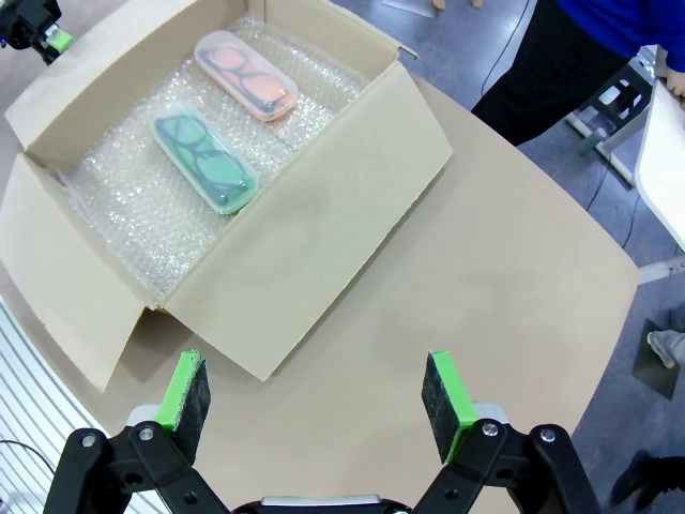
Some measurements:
(1) From the camera's point of view, is the point at column 185, row 18 or the point at column 240, row 19 farther away? Reply in plain English.
Solution: It's the point at column 240, row 19.
(2) From the camera's point of view, is the point at column 621, row 244 or the point at column 192, row 19 farther away? Reply in plain English.
Solution: It's the point at column 621, row 244.
(3) From the camera's point of view, is the point at column 575, row 19 or the point at column 125, row 196 farther away? Reply in plain English.
Solution: It's the point at column 575, row 19.
(4) Checking: how far is the point at column 244, row 194 from my camera right now? Reply in plain English.
Solution: That's 399mm.
